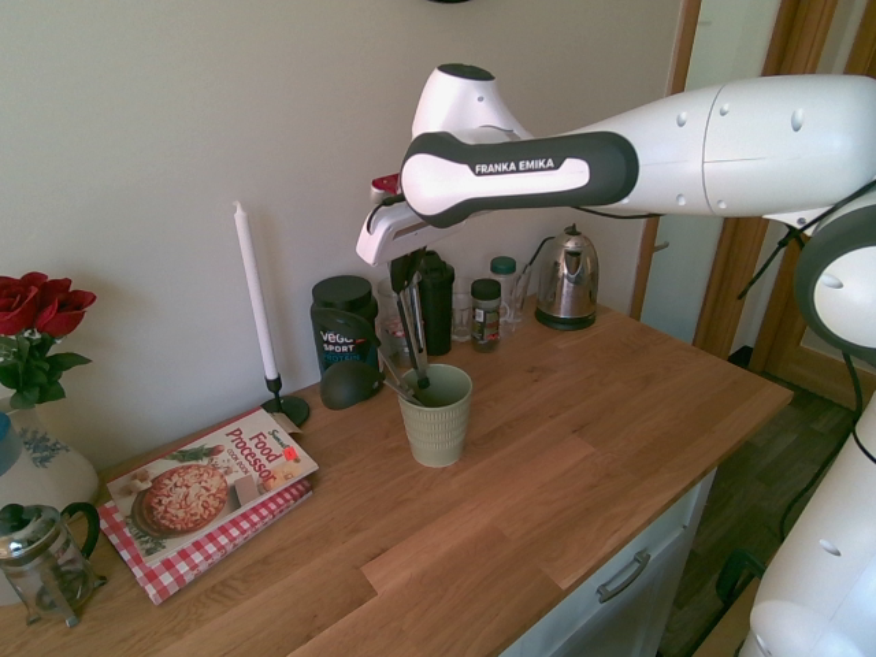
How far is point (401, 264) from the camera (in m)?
0.81
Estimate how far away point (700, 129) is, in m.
0.43
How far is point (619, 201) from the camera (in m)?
0.48
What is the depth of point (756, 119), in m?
0.40
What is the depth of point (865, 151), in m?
0.37
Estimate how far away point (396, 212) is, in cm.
70.2
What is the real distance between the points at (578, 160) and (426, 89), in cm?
25.5
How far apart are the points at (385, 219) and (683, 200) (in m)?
0.36
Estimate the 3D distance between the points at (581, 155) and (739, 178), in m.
0.12
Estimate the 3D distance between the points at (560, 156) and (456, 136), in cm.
14.1
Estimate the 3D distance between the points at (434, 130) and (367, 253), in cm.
18.1
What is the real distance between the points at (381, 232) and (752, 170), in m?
0.42
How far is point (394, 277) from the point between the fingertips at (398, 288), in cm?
3.0
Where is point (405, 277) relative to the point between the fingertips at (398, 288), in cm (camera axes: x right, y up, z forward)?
1.3, 1.5, -3.1
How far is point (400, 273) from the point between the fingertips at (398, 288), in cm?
4.7
